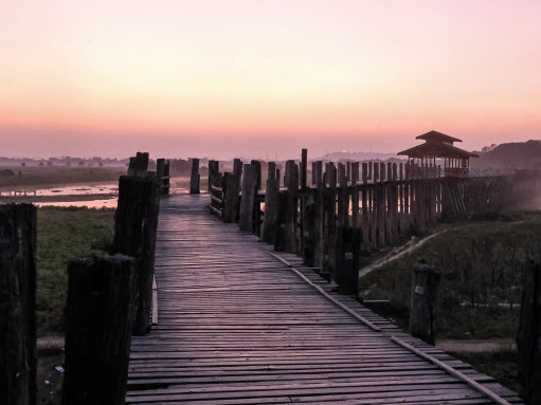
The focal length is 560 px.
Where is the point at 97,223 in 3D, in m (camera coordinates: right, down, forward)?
(-7.19, 0.88, 23.70)

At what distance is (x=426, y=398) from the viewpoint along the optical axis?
434 cm

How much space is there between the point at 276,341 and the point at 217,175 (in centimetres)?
1351

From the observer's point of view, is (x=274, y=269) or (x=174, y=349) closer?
(x=174, y=349)

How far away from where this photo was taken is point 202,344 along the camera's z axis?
551cm

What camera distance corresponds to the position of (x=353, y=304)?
7.48 m

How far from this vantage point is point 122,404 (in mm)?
3450

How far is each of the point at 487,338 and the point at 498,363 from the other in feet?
5.75

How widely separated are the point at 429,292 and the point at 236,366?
8.72 ft

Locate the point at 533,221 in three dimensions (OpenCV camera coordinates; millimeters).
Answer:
(12646, 919, 26614)

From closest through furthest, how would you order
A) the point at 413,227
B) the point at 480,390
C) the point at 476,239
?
1. the point at 480,390
2. the point at 476,239
3. the point at 413,227

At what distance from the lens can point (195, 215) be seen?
55.5ft

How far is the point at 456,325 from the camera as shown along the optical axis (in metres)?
10.8

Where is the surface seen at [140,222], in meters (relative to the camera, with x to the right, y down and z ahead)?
(-1.30, 0.20, 5.67)

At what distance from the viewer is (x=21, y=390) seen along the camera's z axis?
288cm

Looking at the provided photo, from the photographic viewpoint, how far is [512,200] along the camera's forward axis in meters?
52.2

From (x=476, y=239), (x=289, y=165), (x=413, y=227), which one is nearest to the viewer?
(x=289, y=165)

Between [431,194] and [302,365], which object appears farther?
[431,194]

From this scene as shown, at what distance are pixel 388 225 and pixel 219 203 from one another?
36.0 feet

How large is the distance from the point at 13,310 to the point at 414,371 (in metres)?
3.46

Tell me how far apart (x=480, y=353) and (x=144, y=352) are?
5.58m

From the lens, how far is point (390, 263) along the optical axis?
17.5 metres

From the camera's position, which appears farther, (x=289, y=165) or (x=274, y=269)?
(x=289, y=165)
